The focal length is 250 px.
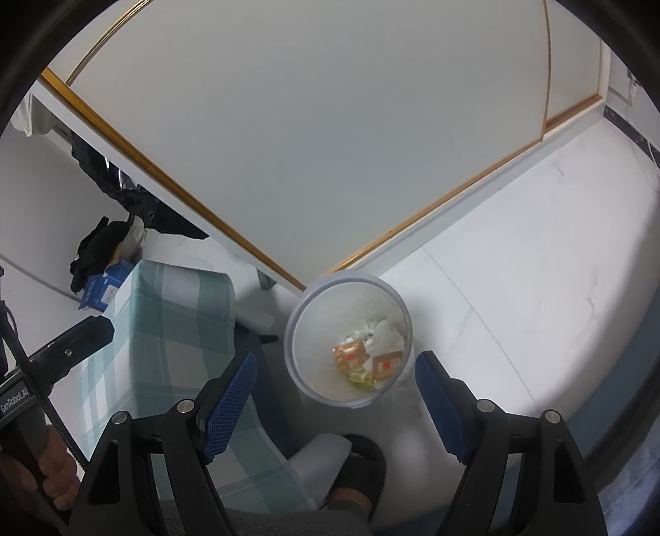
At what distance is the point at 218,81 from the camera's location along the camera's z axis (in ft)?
0.55

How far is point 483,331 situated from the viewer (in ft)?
1.56

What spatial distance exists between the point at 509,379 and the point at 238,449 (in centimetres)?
51.9

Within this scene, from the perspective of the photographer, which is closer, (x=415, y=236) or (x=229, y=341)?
(x=229, y=341)

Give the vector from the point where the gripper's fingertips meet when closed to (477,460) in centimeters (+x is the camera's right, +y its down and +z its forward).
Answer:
(4.2, 1.7, -7.4)

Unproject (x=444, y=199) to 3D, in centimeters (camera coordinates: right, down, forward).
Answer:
(22.7, -18.0, 48.2)

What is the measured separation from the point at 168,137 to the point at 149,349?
26.9 centimetres

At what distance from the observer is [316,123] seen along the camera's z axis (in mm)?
257

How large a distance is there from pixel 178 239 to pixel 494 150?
1352mm

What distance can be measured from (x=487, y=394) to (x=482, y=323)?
154 mm

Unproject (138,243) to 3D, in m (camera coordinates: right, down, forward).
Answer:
(-1.371, -0.285, 1.342)

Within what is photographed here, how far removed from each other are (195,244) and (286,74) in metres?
1.01

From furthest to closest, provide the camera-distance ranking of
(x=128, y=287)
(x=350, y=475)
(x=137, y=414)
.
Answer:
(x=350, y=475) > (x=128, y=287) > (x=137, y=414)

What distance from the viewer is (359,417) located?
20.86 inches

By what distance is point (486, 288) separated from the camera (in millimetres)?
500

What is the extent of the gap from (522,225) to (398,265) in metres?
0.35

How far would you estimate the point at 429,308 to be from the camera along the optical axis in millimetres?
543

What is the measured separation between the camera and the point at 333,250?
1.520ft

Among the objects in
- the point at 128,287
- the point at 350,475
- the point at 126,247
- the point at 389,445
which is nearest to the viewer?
the point at 128,287

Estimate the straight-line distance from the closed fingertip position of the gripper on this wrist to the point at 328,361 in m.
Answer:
0.40

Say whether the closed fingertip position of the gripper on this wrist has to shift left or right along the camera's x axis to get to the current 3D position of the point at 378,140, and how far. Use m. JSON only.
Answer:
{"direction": "right", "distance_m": 0.057}

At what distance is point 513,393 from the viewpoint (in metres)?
0.40

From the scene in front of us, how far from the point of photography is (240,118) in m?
0.21

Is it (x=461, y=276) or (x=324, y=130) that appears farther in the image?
(x=461, y=276)

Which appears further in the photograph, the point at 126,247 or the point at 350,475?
the point at 126,247

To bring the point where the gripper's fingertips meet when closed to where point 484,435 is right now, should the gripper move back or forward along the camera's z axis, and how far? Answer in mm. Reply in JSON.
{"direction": "back", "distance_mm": 66}

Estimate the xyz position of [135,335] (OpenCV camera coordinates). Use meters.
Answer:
(-0.276, 0.069, 0.262)
